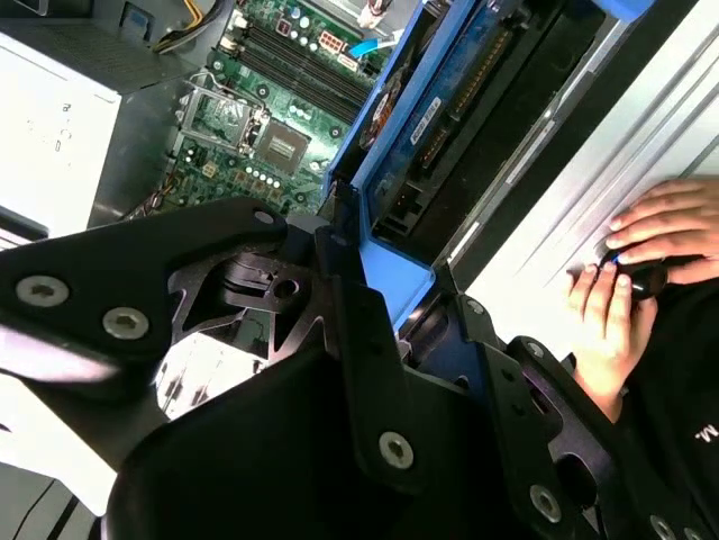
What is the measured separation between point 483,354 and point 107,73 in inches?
11.95

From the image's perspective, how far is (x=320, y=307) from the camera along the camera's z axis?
9.6cm

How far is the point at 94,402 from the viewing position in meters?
0.06

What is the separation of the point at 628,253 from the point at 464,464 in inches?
18.10

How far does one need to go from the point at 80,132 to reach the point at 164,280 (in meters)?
0.27

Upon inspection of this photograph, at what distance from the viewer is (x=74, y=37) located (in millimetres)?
308

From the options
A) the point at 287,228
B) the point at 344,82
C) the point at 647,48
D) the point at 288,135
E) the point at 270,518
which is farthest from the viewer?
the point at 288,135

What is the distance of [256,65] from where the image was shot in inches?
15.15

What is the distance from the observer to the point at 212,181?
1.445ft

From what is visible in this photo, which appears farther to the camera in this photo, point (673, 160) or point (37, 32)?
point (673, 160)

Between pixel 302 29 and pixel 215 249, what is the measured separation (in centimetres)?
34.6

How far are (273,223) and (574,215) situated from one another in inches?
17.51

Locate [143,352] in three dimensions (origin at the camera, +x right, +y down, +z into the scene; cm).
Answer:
(-3.1, 1.2, 6.4)

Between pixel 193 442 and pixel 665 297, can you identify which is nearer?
pixel 193 442

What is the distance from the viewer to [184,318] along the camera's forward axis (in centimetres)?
9.3

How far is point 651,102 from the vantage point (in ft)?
1.36

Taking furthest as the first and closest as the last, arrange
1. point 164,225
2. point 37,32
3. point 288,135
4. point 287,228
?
1. point 288,135
2. point 37,32
3. point 287,228
4. point 164,225

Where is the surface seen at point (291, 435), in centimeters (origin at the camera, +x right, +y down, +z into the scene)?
(-1.0, 2.5, 6.7)

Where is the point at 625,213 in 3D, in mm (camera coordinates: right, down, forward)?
(280, -57, 461)

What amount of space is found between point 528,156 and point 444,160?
0.550 ft

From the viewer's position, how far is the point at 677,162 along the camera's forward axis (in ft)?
1.44

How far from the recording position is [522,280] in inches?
20.12

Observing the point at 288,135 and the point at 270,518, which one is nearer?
the point at 270,518
